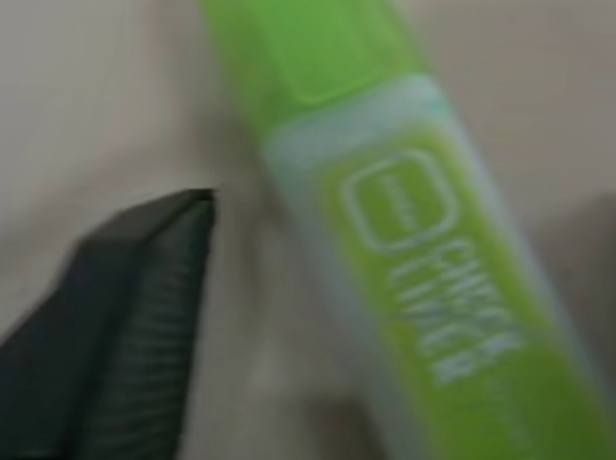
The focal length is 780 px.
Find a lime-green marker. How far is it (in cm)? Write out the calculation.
Location: (428, 319)
Edge pixels: (352, 345), (530, 252)
Size in pixels = sqrt((530 - 352)^2 + (345 - 252)^2) = 201 px
Real size: about 2.1 cm
Depth = focal length * real size / size in pixels = 780 * 2.1 / 201 = 8.1 cm
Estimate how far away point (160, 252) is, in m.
0.079
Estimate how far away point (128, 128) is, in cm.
10.7
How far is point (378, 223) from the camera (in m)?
0.085
